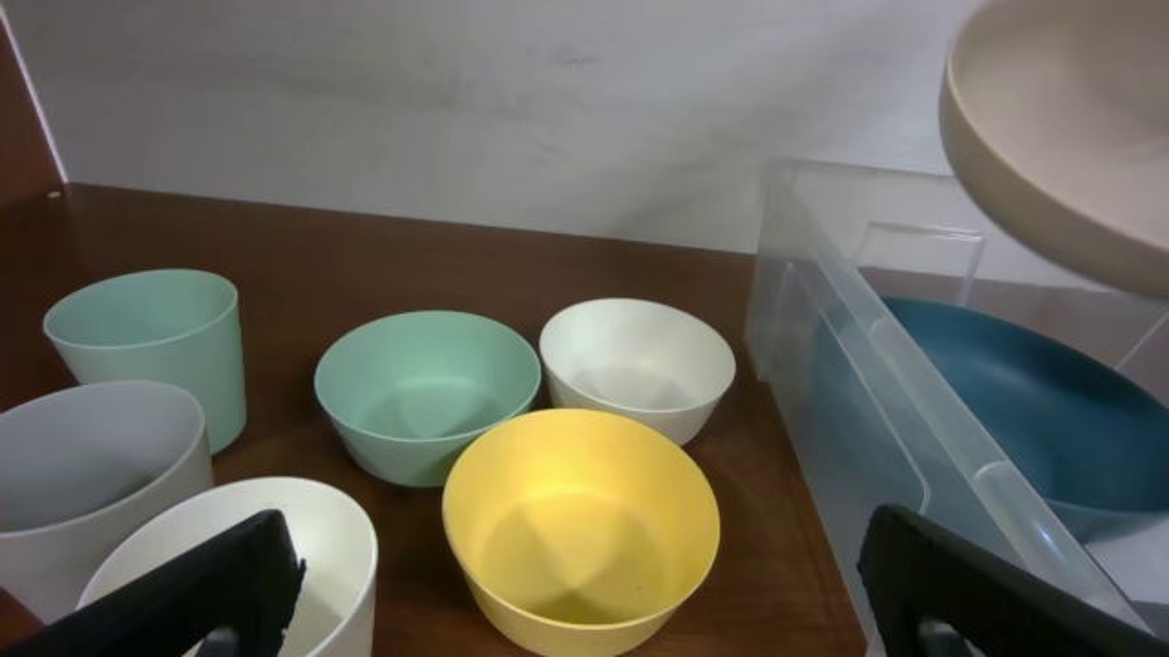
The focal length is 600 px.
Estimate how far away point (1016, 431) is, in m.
0.372
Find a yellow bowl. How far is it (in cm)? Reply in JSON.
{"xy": [578, 499], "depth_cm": 30.7}
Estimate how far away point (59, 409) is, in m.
0.224
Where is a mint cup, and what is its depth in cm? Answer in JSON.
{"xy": [143, 327], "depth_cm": 31.2}
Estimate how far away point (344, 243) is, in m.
0.556
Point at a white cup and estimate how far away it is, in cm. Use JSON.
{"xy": [103, 444], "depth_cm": 23.9}
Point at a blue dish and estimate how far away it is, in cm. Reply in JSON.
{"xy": [1078, 426], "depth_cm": 36.1}
